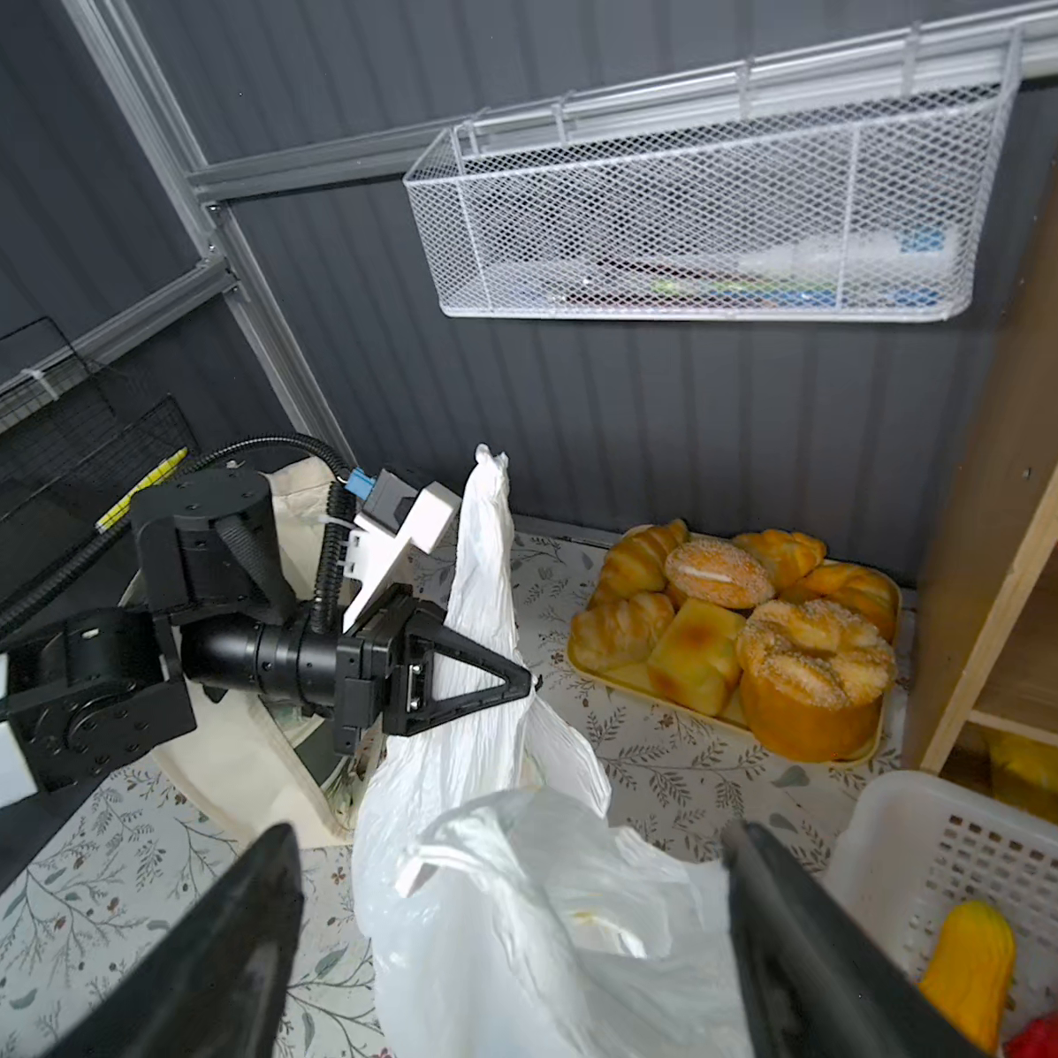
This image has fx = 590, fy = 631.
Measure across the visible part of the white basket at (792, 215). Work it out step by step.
Real size ~ 37.6 cm
Opposite edges: (422, 236), (992, 177)
Apparent size = sqrt((992 - 422)**2 + (236 - 177)**2) = 573 px
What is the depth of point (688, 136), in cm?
44.1
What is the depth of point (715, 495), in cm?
69.3
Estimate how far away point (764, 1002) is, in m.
0.081
